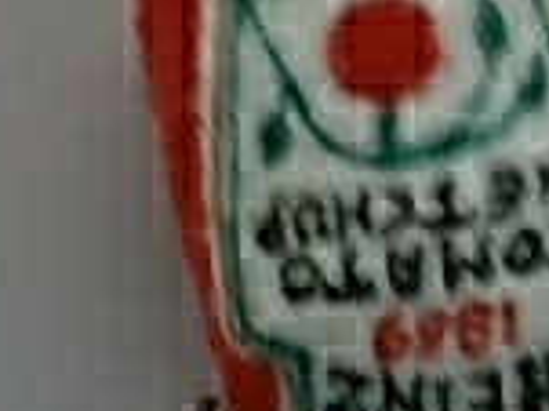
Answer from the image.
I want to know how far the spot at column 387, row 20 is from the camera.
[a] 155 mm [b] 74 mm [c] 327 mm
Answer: a
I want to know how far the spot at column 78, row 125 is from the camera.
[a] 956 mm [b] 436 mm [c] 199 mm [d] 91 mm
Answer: c
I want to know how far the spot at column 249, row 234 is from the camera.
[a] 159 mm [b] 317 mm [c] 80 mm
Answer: a
